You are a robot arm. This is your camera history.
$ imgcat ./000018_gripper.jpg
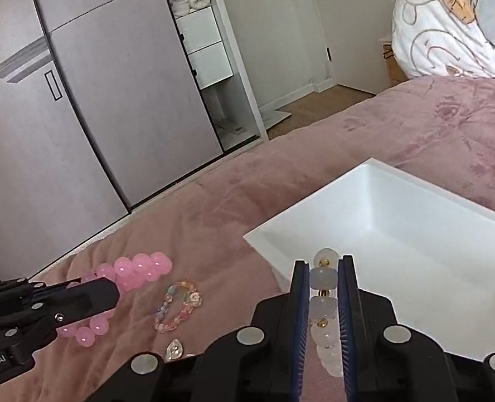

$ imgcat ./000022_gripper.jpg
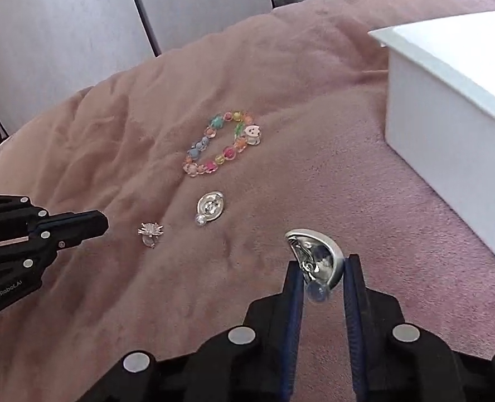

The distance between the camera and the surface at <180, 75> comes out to 39 centimetres.
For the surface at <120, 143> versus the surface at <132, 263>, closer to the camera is the surface at <132, 263>.
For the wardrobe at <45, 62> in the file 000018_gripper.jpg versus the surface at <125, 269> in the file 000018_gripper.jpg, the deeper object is the wardrobe at <45, 62> in the file 000018_gripper.jpg.
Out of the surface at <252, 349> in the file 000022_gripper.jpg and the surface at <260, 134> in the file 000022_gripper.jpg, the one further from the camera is the surface at <260, 134> in the file 000022_gripper.jpg.
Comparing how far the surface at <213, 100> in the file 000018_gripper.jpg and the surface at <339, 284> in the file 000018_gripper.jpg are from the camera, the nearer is the surface at <339, 284> in the file 000018_gripper.jpg.
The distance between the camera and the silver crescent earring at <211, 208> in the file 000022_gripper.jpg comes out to 26 centimetres.
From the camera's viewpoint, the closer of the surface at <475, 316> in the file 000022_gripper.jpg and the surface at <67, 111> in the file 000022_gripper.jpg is the surface at <475, 316> in the file 000022_gripper.jpg.
